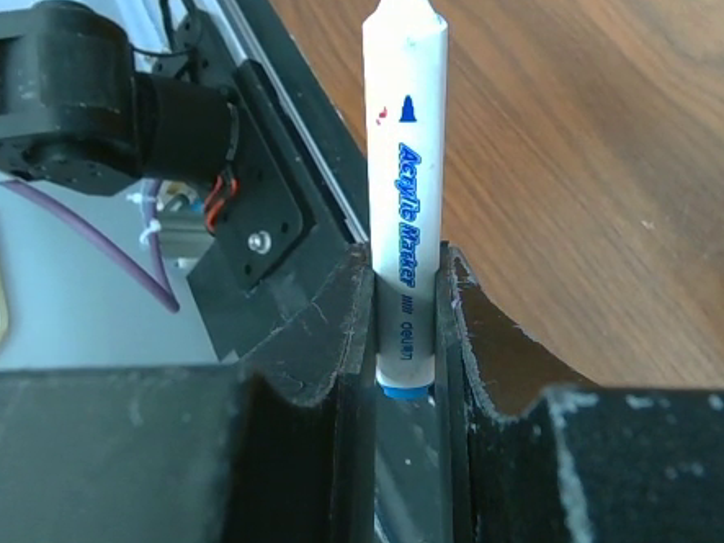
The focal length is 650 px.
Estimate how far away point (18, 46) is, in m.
0.300
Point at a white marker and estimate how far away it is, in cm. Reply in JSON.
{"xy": [406, 33], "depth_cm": 9.3}
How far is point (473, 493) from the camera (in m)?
0.058
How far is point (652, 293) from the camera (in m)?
0.250
